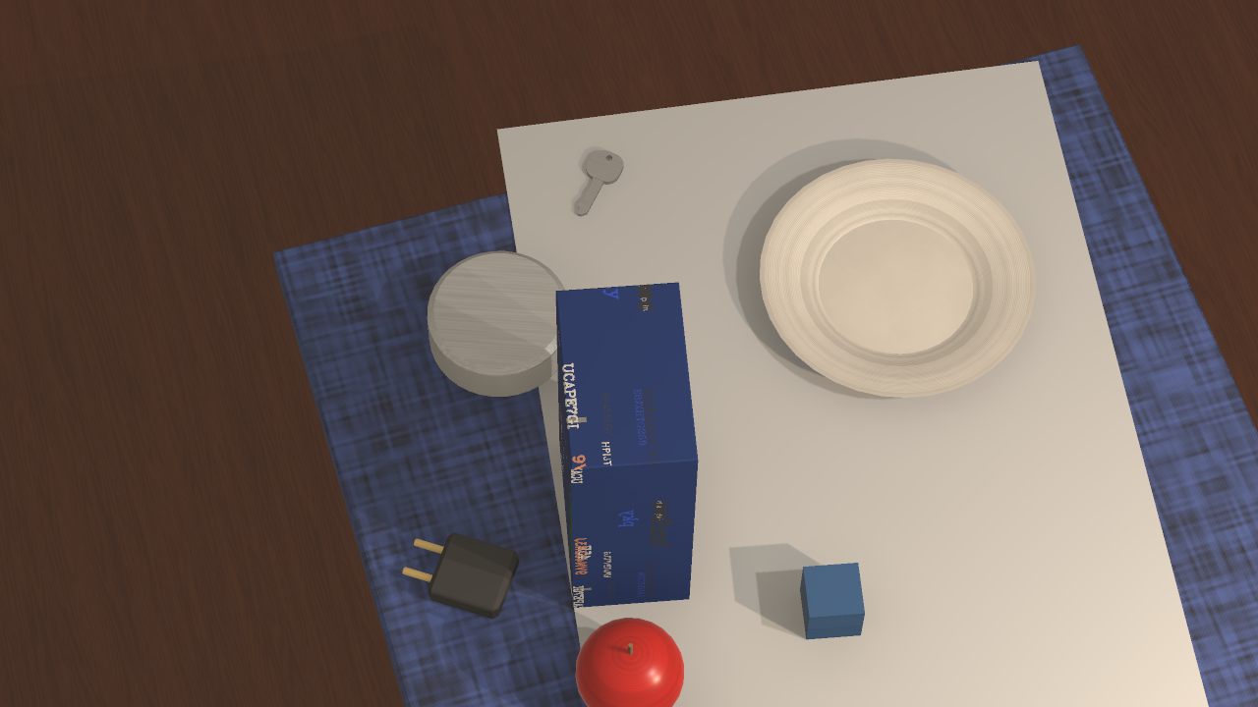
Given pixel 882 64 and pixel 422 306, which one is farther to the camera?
pixel 882 64

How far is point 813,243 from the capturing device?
1.873 m

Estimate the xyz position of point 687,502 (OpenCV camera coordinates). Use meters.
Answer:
(0.032, 0.080, 1.653)

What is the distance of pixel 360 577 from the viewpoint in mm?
2687

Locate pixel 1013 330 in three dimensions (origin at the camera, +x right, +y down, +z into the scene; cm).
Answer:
(23.0, -1.4, 183.6)

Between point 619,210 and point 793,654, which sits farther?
point 619,210

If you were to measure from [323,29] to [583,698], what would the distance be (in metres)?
1.380

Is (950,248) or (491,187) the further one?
(491,187)

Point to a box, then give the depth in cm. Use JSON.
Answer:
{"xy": [626, 443], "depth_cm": 161.4}

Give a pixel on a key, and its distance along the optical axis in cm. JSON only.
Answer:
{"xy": [600, 177], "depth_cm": 190.0}

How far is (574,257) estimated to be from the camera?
6.155 feet

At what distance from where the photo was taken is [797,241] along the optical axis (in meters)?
1.869

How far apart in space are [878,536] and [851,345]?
125mm

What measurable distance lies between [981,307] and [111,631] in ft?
3.536

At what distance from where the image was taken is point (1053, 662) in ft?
5.744

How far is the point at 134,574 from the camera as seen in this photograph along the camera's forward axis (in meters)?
2.687

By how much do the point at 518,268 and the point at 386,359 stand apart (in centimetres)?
9.7

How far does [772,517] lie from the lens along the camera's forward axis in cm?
179.3

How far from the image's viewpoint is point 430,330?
1.815m
